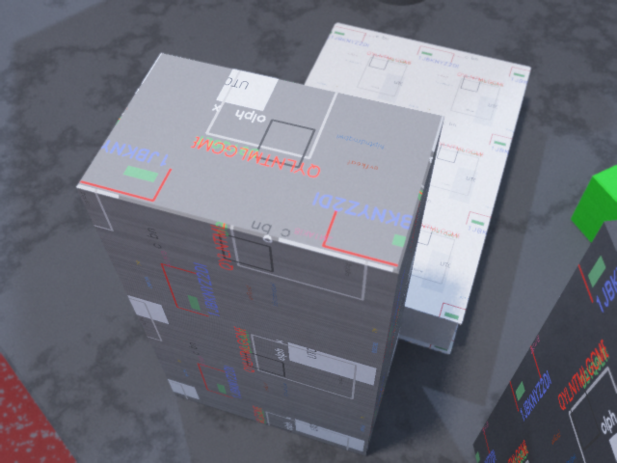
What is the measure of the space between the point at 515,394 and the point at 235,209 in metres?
0.132

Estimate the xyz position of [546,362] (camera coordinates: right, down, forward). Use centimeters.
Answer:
(7.6, 4.2, 22.6)

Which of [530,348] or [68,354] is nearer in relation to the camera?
[530,348]

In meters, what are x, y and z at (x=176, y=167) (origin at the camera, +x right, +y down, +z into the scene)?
(-0.039, -0.019, 0.208)

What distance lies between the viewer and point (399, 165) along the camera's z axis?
207 millimetres

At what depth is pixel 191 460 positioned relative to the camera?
0.328 meters

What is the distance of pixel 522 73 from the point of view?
41.5cm

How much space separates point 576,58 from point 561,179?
0.107 meters

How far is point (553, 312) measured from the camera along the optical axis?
215 millimetres

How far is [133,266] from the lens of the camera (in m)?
0.238

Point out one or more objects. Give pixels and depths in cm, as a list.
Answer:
- box (266,239): 19.5 cm

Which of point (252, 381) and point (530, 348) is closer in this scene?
point (530, 348)

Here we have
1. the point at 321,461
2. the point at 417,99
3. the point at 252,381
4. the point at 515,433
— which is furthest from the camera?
the point at 417,99

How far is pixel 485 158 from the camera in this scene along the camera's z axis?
380 millimetres

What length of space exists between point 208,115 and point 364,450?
0.179 meters

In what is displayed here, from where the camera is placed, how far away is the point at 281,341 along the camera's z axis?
25.0cm

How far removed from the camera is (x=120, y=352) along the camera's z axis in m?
0.359

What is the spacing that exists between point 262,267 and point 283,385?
9.2cm
